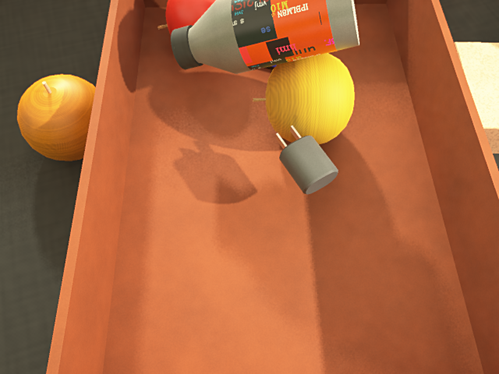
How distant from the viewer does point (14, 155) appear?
35.9 cm

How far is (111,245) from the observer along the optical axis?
0.305m

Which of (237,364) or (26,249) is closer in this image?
(237,364)

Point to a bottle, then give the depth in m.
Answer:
[265, 33], 0.281 m

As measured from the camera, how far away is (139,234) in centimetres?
32.3

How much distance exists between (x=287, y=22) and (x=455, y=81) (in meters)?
0.131

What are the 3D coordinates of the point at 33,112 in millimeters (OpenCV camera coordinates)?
(-155, -53, 307)

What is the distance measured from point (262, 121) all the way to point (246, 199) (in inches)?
3.03

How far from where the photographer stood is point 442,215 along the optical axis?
332 millimetres

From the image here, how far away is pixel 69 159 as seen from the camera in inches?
13.11

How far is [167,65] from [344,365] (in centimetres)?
29.5

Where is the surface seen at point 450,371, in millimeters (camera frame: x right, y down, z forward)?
(131, 121, 280)

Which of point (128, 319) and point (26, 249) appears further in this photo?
point (26, 249)

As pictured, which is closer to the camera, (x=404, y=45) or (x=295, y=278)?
(x=295, y=278)

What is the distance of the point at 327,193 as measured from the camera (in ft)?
1.118

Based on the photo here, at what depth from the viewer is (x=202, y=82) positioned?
1.289 feet

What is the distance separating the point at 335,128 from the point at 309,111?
27 millimetres

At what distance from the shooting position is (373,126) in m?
0.371
